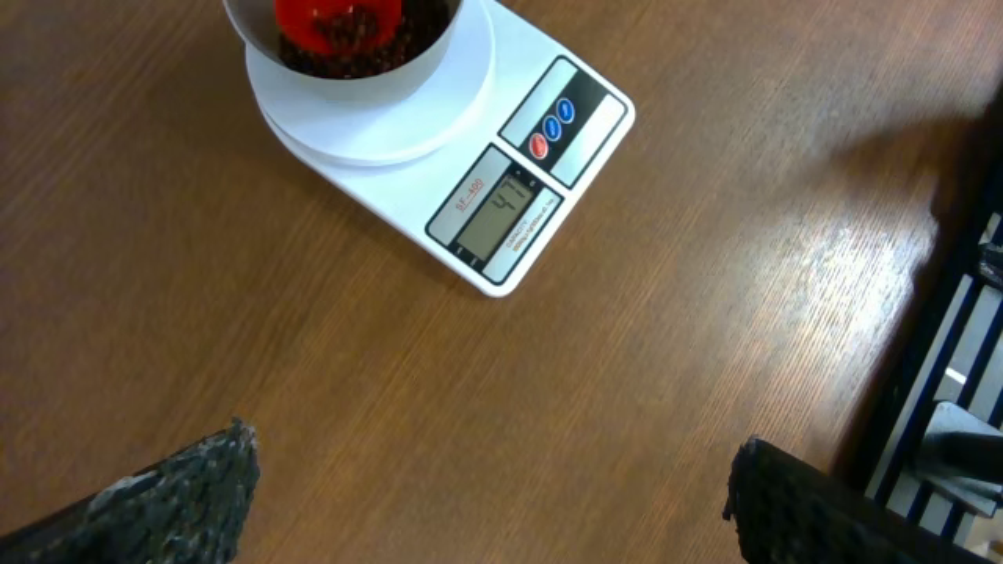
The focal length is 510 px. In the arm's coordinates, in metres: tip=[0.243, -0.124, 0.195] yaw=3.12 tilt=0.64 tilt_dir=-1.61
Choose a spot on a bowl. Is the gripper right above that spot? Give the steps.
Bowl: pixel (381, 88)
Going straight down, the gripper lands at: (495, 407)
Error right in the picture ≈ -0.058 m
Error up in the picture ≈ 0.159 m
Picture right, in the arm's axes = (cos(yaw), sin(yaw)) = (cos(3.12), sin(3.12)) = (-1.000, 0.022)
Picture up, in the arm's axes = (-sin(yaw), cos(yaw)) = (-0.022, -1.000)
Move = error right · picture right + error up · picture up = -0.058 · (-1.000, 0.022) + 0.159 · (-0.022, -1.000) = (0.055, -0.160) m
Goal = tip + move = (0.243, -0.124) + (0.055, -0.160) = (0.298, -0.284) m
Length of the move = √(0.055² + (-0.160)²) = 0.169 m
Lined up (within 0.02 m)? 0.169 ≥ 0.02, so no
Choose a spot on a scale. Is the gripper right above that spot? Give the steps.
Scale: pixel (472, 162)
Going straight down, the gripper lands at: (495, 407)
Error right in the picture ≈ -0.015 m
Error up in the picture ≈ 0.142 m
Picture right, in the arm's axes = (cos(yaw), sin(yaw)) = (cos(3.12), sin(3.12)) = (-1.000, 0.022)
Picture up, in the arm's axes = (-sin(yaw), cos(yaw)) = (-0.022, -1.000)
Move = error right · picture right + error up · picture up = -0.015 · (-1.000, 0.022) + 0.142 · (-0.022, -1.000) = (0.012, -0.142) m
Goal = tip + move = (0.243, -0.124) + (0.012, -0.142) = (0.255, -0.266) m
Length of the move = √(0.012² + (-0.142)²) = 0.143 m
Lined up (within 0.02 m)? 0.143 ≥ 0.02, so no
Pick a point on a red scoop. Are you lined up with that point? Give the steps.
Red scoop: pixel (298, 28)
Going straight down, the gripper lands at: (495, 407)
Error right in the picture ≈ -0.100 m
Error up in the picture ≈ 0.186 m
Picture right, in the arm's axes = (cos(yaw), sin(yaw)) = (cos(3.12), sin(3.12)) = (-1.000, 0.022)
Picture up, in the arm's axes = (-sin(yaw), cos(yaw)) = (-0.022, -1.000)
Move = error right · picture right + error up · picture up = -0.100 · (-1.000, 0.022) + 0.186 · (-0.022, -1.000) = (0.096, -0.188) m
Goal = tip + move = (0.243, -0.124) + (0.096, -0.188) = (0.339, -0.312) m
Length of the move = √(0.096² + (-0.188)²) = 0.211 m
Lined up (within 0.02 m)? 0.211 ≥ 0.02, so no
